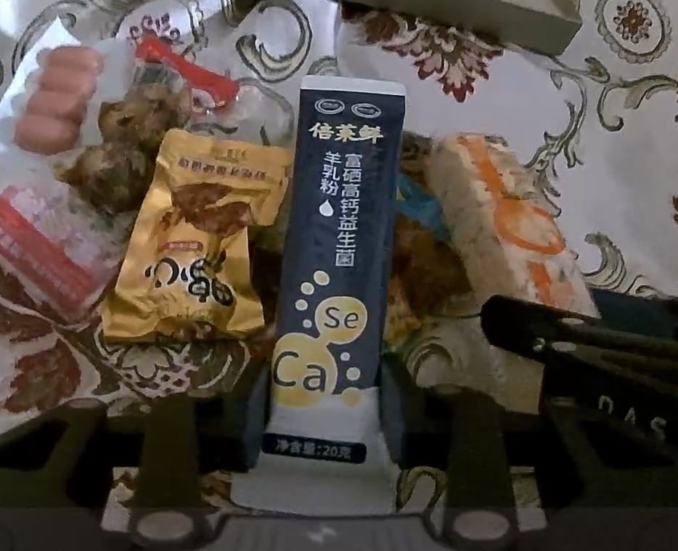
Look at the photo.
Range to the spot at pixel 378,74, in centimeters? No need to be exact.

That's 31 cm.

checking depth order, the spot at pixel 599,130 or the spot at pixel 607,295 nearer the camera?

The spot at pixel 607,295 is nearer.

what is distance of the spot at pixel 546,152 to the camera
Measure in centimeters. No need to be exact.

Around 34 cm.

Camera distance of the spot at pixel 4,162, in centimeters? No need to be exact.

It's roughly 21 cm from the lens.

